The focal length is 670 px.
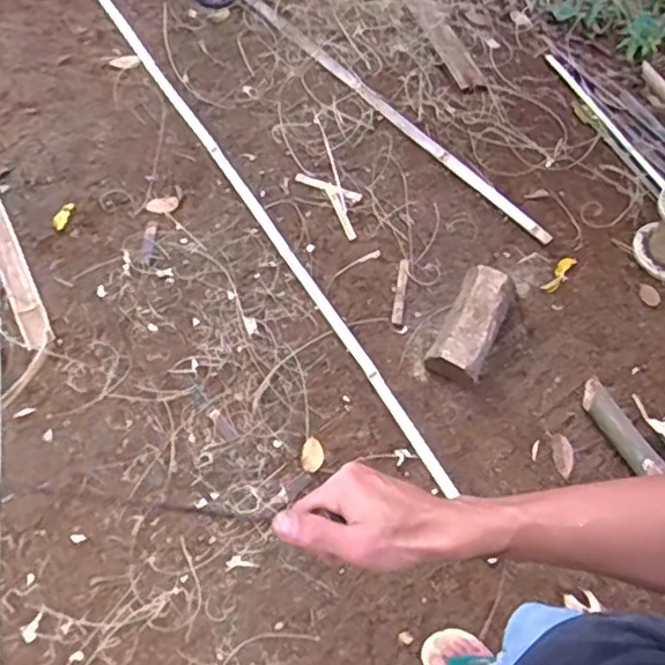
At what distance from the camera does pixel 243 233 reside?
73.38 inches

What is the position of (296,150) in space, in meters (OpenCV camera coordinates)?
(-0.105, -0.544, 2.001)

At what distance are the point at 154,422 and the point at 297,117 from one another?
1017 mm

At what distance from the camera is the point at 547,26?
7.492 ft

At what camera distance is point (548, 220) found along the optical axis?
5.989 feet

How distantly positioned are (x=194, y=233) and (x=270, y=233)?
0.677 ft

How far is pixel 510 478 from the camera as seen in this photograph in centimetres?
150.7

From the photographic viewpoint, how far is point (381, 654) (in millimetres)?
1382

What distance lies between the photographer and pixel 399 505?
0.49 meters

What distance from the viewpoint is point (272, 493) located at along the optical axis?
1541 mm

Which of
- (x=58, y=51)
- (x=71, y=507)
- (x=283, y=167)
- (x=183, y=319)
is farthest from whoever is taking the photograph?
(x=58, y=51)

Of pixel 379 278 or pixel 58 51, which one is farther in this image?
pixel 58 51

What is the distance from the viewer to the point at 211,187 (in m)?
1.94

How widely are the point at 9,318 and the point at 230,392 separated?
0.61 metres

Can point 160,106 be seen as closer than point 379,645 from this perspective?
No

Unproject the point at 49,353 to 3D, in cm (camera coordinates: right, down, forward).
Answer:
(-69.5, 4.7, 174.9)

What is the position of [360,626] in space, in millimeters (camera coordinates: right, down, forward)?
(60, 594, 1405)

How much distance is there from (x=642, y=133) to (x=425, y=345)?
3.204ft

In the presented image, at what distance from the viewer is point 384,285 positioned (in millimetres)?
1769

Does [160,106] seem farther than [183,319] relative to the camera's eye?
Yes

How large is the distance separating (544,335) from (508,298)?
0.459 ft

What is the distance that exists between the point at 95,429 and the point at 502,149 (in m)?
1.35

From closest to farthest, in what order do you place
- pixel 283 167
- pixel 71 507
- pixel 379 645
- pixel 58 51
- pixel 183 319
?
1. pixel 379 645
2. pixel 71 507
3. pixel 183 319
4. pixel 283 167
5. pixel 58 51
